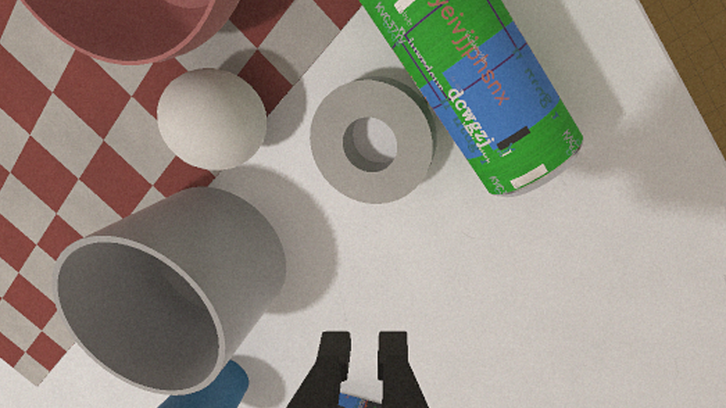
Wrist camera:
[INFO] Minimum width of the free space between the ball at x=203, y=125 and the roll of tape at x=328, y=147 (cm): 2.6 cm
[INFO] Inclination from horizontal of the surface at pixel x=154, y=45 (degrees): 66°
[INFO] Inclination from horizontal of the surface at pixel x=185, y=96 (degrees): 38°
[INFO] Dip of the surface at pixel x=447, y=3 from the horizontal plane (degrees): 17°
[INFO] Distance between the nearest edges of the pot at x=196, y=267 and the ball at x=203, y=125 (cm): 3.0 cm
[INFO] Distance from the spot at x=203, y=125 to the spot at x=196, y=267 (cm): 7.5 cm
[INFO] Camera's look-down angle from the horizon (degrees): 62°
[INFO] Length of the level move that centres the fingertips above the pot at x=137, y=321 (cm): 16.1 cm
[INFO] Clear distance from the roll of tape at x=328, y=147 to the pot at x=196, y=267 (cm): 6.6 cm
